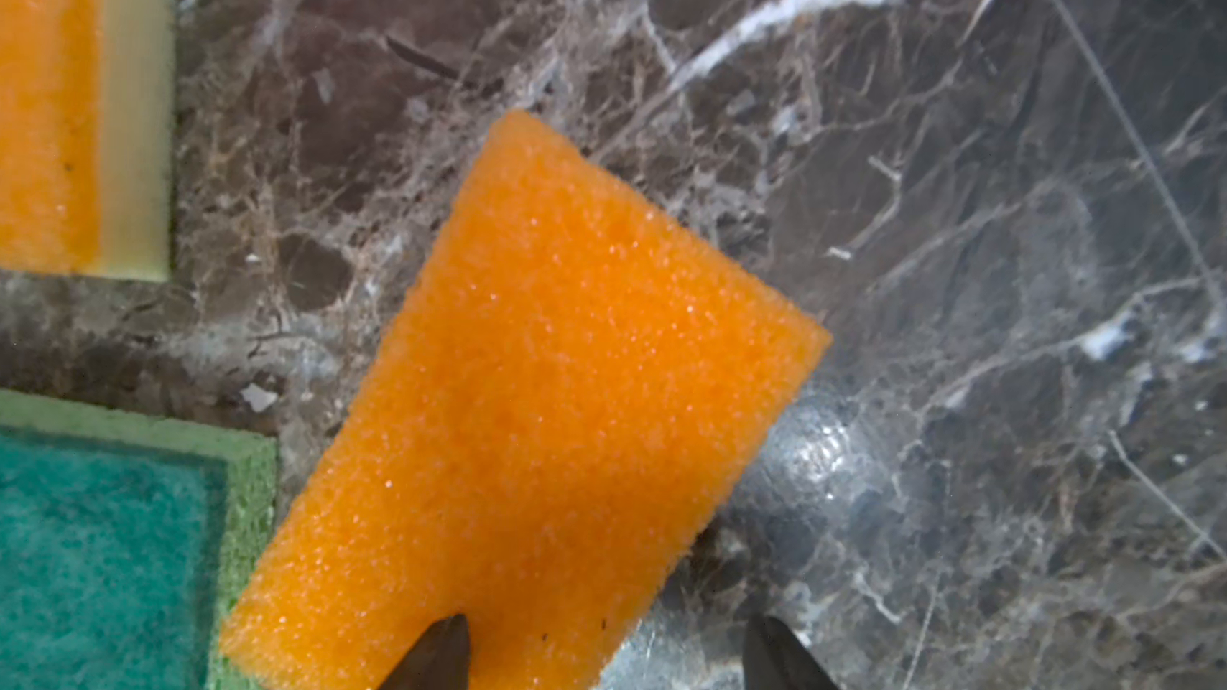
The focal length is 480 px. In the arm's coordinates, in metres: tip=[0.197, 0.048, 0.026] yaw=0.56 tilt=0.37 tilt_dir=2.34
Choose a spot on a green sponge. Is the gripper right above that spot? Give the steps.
Green sponge: pixel (54, 588)
Spot straight below the gripper: (599, 629)
Gap right in the picture ≈ -0.111 m
Gap up in the picture ≈ 0.008 m
Picture right, in the arm's axes = (cos(yaw), sin(yaw)) = (cos(0.56), sin(0.56)) = (0.847, 0.531)
Picture up, in the arm's axes = (-sin(yaw), cos(yaw)) = (-0.531, 0.847)
Move = gap right × picture right + gap up × picture up = -0.111 × (0.847, 0.531) + 0.008 × (-0.531, 0.847) = (-0.098, -0.052) m
Goal = tip + move = (0.197, 0.048) + (-0.098, -0.052) = (0.099, -0.004) m
Distance to move = √((-0.098)² + (-0.052)²) = 0.111 m
Lined up (within 0.02 m)? 0.111 ≥ 0.02, so no
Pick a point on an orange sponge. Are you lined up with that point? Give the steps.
Orange sponge: pixel (532, 401)
Spot straight below the gripper: (599, 629)
Gap right in the picture ≈ -0.013 m
Gap up in the picture ≈ 0.043 m
Picture right, in the arm's axes = (cos(yaw), sin(yaw)) = (cos(0.56), sin(0.56)) = (0.847, 0.531)
Picture up, in the arm's axes = (-sin(yaw), cos(yaw)) = (-0.531, 0.847)
Move = gap right × picture right + gap up × picture up = -0.013 × (0.847, 0.531) + 0.043 × (-0.531, 0.847) = (-0.034, 0.030) m
Goal = tip + move = (0.197, 0.048) + (-0.034, 0.030) = (0.163, 0.078) m
Distance to move = √((-0.034)² + 0.030²) = 0.045 m
Lined up (within 0.02 m)? 0.045 ≥ 0.02, so no
